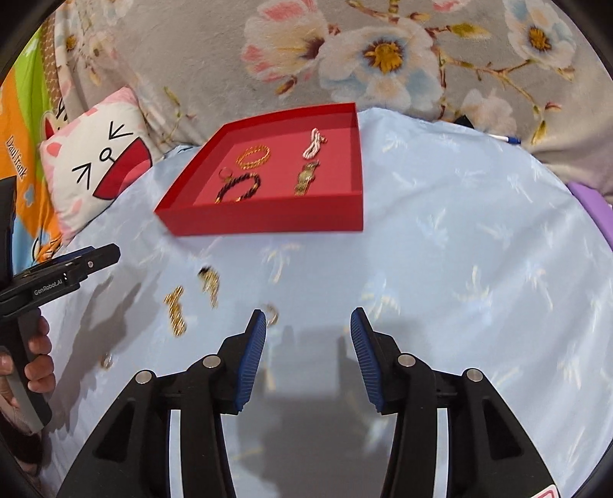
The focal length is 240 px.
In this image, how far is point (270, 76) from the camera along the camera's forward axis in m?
0.359

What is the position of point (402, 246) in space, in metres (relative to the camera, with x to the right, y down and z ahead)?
(0.086, -0.010, 0.206)

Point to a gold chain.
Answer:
[175,312]

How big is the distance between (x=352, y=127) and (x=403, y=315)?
1.078 ft

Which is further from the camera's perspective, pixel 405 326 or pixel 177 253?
pixel 177 253

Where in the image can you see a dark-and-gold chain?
[210,284]

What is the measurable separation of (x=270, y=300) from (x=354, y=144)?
262mm

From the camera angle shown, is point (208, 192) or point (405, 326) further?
point (208, 192)

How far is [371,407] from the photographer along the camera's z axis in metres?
0.121

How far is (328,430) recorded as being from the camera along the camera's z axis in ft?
0.379

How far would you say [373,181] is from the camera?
0.891 feet

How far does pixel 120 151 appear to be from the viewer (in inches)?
16.04

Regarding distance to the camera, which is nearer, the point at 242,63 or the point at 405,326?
the point at 405,326

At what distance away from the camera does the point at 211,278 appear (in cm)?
21.5

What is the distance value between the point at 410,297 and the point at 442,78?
15.40 inches

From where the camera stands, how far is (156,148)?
1.681 ft

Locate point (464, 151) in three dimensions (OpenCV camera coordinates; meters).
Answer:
(0.224, -0.152, 0.262)

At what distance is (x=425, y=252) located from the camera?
19.7cm

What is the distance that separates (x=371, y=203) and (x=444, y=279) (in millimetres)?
117
